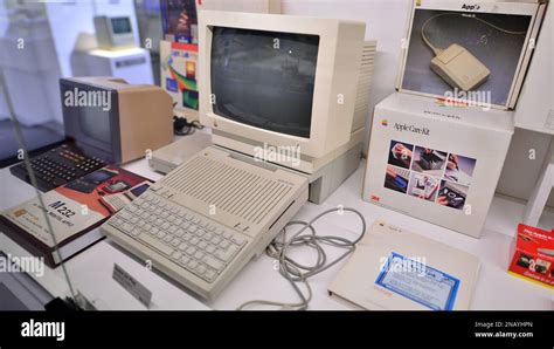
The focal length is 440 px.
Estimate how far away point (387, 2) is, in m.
0.949
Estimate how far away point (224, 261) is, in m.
0.664
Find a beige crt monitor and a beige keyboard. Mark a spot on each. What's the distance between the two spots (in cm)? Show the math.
Beige crt monitor: pixel (299, 76), depth ≈ 77.7 cm
Beige keyboard: pixel (180, 235), depth ≈ 71.4 cm
Offset across the image ≈ 33.9 cm
Depth offset = 77.7 - 71.4 = 6.3 cm
Total distance = √(offset across the image² + depth offset²) = √(33.9² + 6.3²) = 34.5 cm
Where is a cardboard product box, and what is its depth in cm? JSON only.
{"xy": [436, 161], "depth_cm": 79.1}
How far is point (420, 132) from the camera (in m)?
0.794
